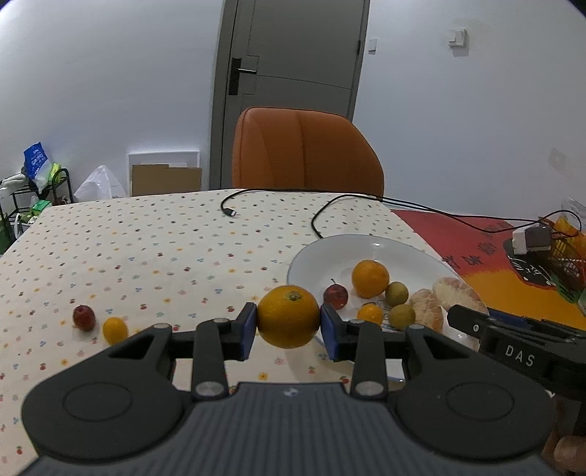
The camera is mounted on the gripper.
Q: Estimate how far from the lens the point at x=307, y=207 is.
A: about 48.2 centimeters
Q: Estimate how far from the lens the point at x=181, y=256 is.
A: about 31.3 centimeters
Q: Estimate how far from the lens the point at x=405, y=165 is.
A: about 120.2 centimeters
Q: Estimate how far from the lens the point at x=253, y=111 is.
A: about 57.8 centimeters
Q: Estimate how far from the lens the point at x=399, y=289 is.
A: about 26.8 centimeters
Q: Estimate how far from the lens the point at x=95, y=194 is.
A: about 124.1 centimeters
